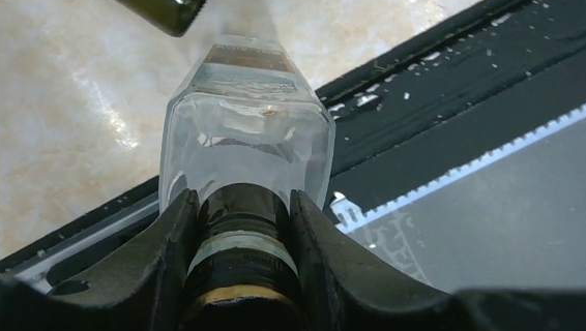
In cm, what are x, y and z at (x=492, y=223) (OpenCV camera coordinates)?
(20.2, 5.9, 48.4)

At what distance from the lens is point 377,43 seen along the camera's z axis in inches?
15.15

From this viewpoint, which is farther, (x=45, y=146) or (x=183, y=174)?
(x=45, y=146)

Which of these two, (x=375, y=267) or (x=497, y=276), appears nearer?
(x=375, y=267)

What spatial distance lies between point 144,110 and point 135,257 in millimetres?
314

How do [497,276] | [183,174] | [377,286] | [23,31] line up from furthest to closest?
[497,276], [23,31], [183,174], [377,286]

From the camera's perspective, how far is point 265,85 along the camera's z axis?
0.639 feet

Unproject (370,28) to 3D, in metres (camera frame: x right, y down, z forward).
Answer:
(0.064, -0.115, 0.377)

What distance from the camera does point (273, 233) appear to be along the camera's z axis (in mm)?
118

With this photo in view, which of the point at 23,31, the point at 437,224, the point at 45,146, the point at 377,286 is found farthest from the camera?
the point at 437,224

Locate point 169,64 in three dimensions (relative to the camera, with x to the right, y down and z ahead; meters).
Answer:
(-0.104, -0.085, 0.363)

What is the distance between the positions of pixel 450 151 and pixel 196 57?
0.25m

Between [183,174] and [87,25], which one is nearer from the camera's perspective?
[183,174]

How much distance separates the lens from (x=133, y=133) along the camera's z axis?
1.265 ft

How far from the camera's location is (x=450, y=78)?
1.336ft

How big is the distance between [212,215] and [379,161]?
0.32 meters

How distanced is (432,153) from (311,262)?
369 mm

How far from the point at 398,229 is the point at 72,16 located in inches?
14.16

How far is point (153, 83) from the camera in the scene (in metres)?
0.37

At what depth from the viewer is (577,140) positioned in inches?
17.84

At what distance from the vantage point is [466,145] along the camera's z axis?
0.44 metres

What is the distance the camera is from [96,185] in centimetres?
40.2

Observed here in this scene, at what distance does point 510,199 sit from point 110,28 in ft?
1.35
